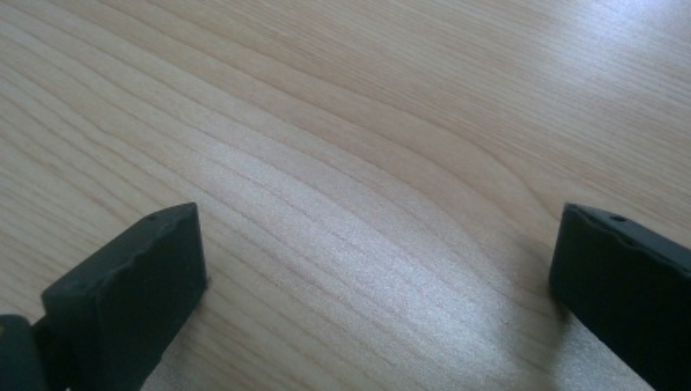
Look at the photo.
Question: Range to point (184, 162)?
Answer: 11.4 centimetres.

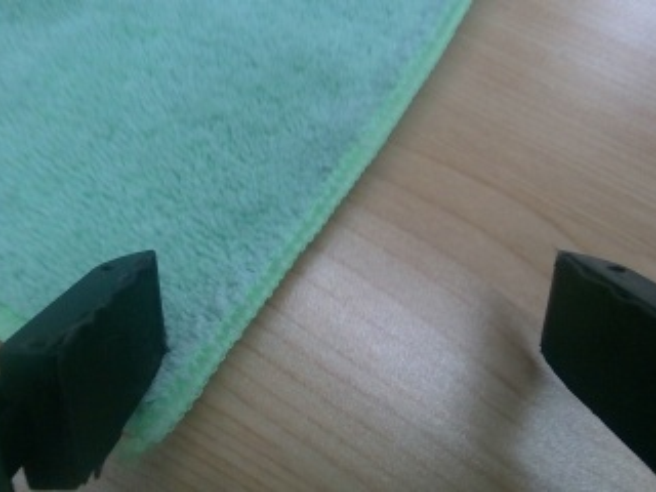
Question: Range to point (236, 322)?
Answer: 9.6 centimetres.

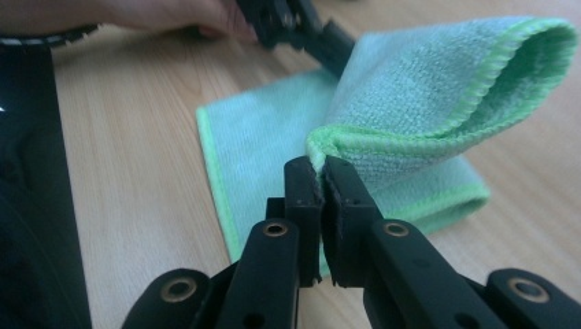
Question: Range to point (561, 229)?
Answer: 14.1 centimetres.

